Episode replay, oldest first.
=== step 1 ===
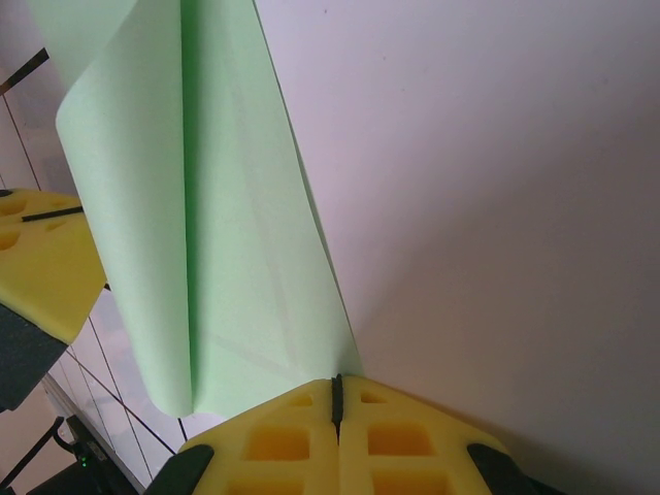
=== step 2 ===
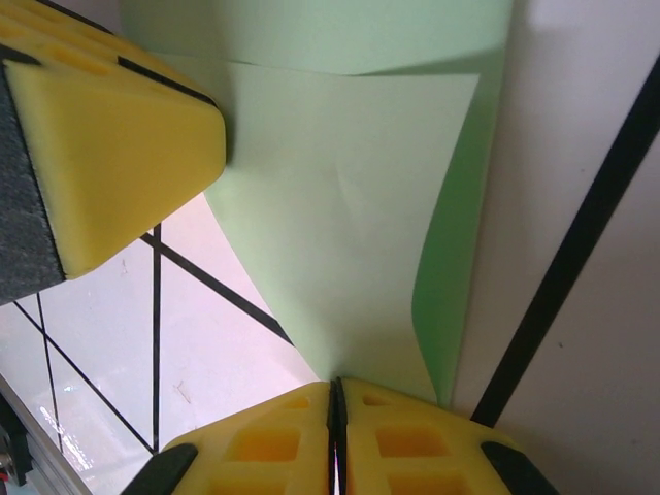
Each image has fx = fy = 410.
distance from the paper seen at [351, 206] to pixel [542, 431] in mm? Somewhere around 52 millimeters.
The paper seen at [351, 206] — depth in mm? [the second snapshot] It's about 79 millimeters away.
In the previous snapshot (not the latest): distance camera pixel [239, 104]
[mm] About 85 millimeters from the camera.
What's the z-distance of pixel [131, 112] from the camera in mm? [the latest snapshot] Roughly 68 millimeters from the viewpoint.
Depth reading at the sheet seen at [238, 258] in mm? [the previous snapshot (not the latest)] Roughly 106 millimeters from the viewpoint.
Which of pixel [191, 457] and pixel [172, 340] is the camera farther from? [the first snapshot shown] Pixel [172, 340] is further.
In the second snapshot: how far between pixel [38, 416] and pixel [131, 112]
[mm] 290 millimeters
